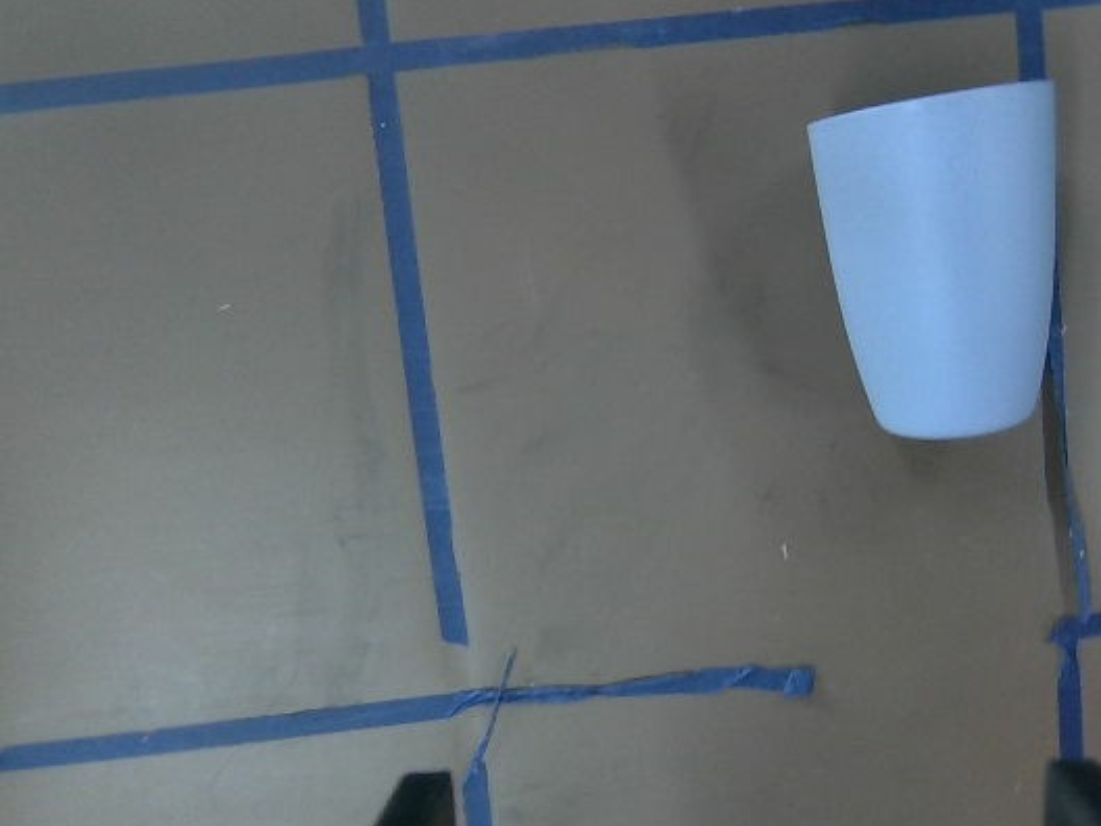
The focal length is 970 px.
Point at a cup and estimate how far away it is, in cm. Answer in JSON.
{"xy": [939, 184], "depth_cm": 28.7}
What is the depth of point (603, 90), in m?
0.348
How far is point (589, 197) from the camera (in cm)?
35.2
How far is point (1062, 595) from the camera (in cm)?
38.1
